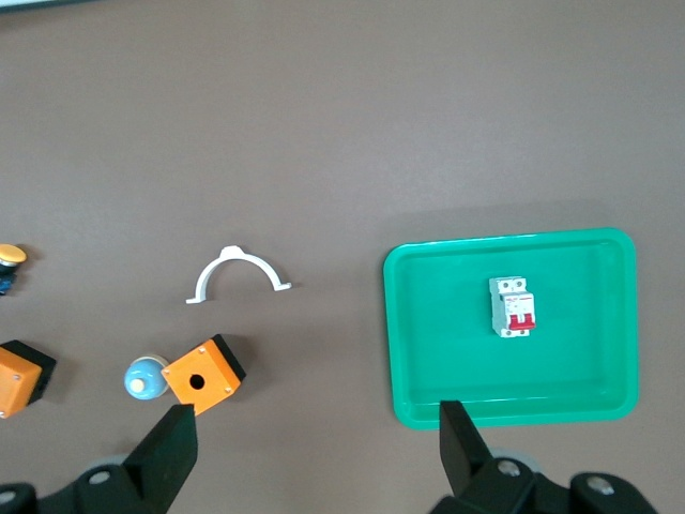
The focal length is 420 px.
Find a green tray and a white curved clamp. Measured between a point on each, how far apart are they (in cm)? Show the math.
Green tray: pixel (572, 372), depth ≈ 58.7 cm
White curved clamp: pixel (233, 252), depth ≈ 58.8 cm
Gap in the image plane ≈ 51.2 cm
Depth gap = 58.8 − 58.7 = 0.1 cm
Straight-line distance = √(gap in the image plane² + depth gap²) = √(51.2² + 0.1²) = 51.2 cm
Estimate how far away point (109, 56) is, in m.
0.588
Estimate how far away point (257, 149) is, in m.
0.588
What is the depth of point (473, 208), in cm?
57.7
